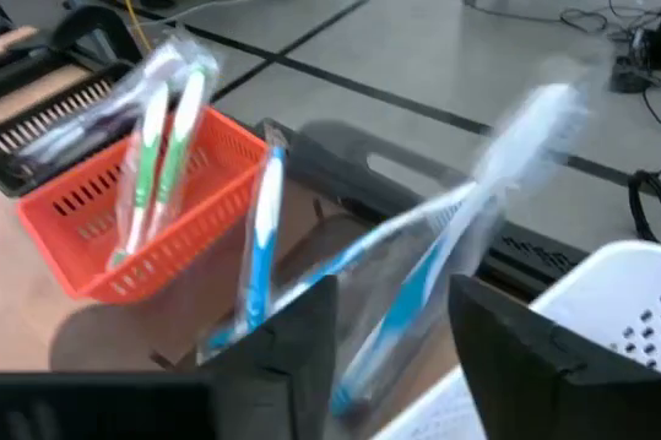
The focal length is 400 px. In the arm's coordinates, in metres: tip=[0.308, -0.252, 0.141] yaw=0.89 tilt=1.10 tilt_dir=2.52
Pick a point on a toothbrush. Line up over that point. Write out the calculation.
Toothbrush: pixel (153, 118)
Where the gripper would land: (405, 430)
Error right in the picture ≈ -0.173 m
Error up in the picture ≈ 0.204 m
Picture right, in the arm's axes = (cos(yaw), sin(yaw)) = (cos(0.89), sin(0.89)) = (0.629, 0.777)
Picture up, in the arm's axes = (-sin(yaw), cos(yaw)) = (-0.777, 0.629)
Move = error right × picture right + error up × picture up = -0.173 × (0.629, 0.777) + 0.204 × (-0.777, 0.629) = (-0.267, -0.006) m
Goal = tip + move = (0.308, -0.252) + (-0.267, -0.006) = (0.041, -0.258) m
Length of the move = √((-0.267)² + (-0.006)²) = 0.267 m
Already lined up (within 0.02 m)? 0.267 ≥ 0.02, so no
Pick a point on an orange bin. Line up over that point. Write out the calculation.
Orange bin: pixel (66, 210)
Where the gripper would land: (405, 430)
Error right in the picture ≈ -0.235 m
Error up in the picture ≈ 0.141 m
Picture right, in the arm's axes = (cos(yaw), sin(yaw)) = (cos(0.89), sin(0.89)) = (0.629, 0.777)
Picture up, in the arm's axes = (-sin(yaw), cos(yaw)) = (-0.777, 0.629)
Move = error right × picture right + error up × picture up = -0.235 × (0.629, 0.777) + 0.141 × (-0.777, 0.629) = (-0.257, -0.094) m
Goal = tip + move = (0.308, -0.252) + (-0.257, -0.094) = (0.051, -0.346) m
Length of the move = √((-0.257)² + (-0.094)²) = 0.274 m
Already lined up (within 0.02 m)? 0.274 ≥ 0.02, so no
